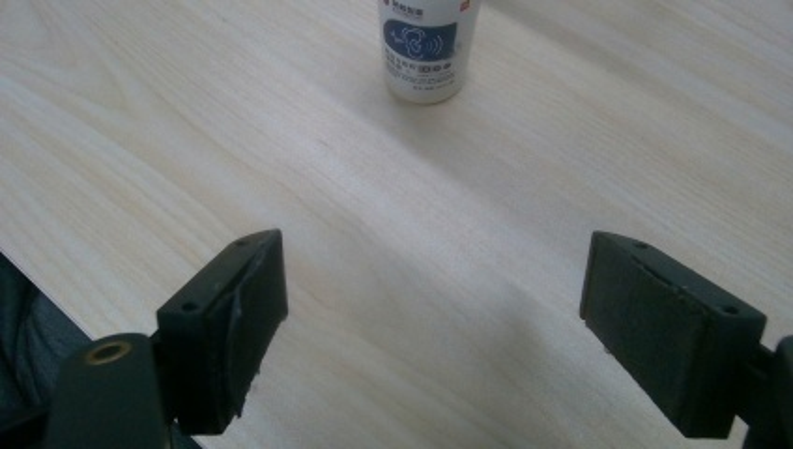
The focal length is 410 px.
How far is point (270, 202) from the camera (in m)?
0.137
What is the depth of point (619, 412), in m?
0.115
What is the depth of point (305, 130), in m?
0.146
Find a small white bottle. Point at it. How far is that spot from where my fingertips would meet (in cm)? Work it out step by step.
Where the fingertips would meet: pixel (427, 248), depth: about 11.2 cm
Small white bottle: pixel (425, 47), depth: about 11.8 cm
Ahead = object depth - fingertip depth = 11.8 - 11.2 = 0.6 cm
Right of the fingertips: about 0.0 cm
Down from the fingertips: about -5.8 cm
Distance = sqrt(ahead^2 + right^2 + down^2) = sqrt(0.6^2 + 0.0^2 + (-5.8)^2) = 5.8 cm
